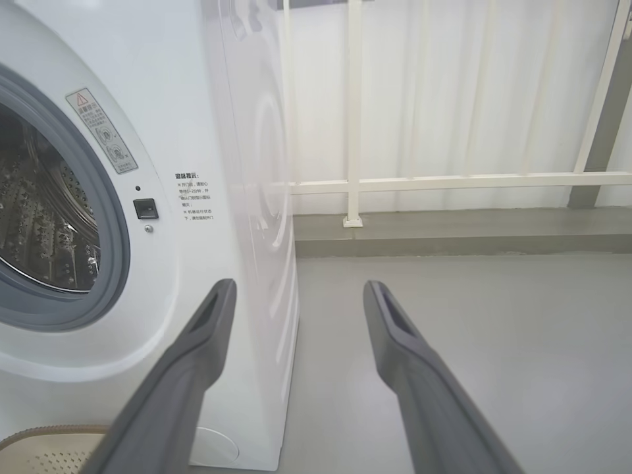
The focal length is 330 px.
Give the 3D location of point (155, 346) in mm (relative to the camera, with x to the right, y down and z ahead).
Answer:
(-197, 134, 373)

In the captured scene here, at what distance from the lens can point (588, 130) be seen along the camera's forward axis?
1.140 meters

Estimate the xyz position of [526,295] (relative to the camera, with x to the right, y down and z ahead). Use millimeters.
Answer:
(589, 167, 938)

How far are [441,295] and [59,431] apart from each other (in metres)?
0.916

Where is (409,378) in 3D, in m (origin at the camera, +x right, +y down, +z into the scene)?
(0.022, 0.034, 0.077)

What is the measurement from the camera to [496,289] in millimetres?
973

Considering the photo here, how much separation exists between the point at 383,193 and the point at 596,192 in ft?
2.631

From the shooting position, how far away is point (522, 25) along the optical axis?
3.433 feet

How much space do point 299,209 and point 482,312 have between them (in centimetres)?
74.4

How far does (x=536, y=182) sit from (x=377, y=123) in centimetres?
60.4

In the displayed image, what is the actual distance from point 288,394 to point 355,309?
0.348 m

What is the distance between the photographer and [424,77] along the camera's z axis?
1111 millimetres

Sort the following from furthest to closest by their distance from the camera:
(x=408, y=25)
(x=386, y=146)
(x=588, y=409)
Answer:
1. (x=386, y=146)
2. (x=408, y=25)
3. (x=588, y=409)

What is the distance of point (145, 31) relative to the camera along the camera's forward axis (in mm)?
247

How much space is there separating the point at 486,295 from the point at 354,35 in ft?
2.825

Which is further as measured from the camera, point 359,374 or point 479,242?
point 479,242

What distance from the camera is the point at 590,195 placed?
1.309 meters

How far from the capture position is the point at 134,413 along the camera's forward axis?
0.181 feet

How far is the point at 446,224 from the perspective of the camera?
1.233m

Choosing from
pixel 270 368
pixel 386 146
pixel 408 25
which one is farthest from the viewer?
pixel 386 146

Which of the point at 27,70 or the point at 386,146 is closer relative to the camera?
the point at 27,70

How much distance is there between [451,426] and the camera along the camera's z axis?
63mm
